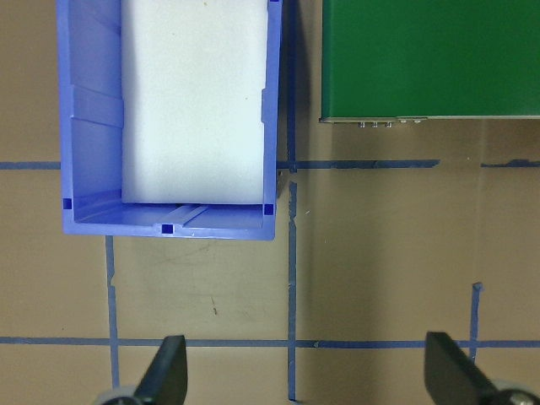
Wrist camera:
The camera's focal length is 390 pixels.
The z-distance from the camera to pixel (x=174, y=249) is 51 centimetres.
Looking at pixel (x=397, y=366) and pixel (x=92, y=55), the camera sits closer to pixel (x=92, y=55).
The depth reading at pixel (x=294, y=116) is 49 centimetres.
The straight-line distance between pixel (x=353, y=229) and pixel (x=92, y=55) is 36 centimetres.
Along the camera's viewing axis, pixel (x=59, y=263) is 52 centimetres out.
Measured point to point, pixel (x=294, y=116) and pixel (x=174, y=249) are 23 centimetres apart.
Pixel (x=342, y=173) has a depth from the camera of 49 centimetres.
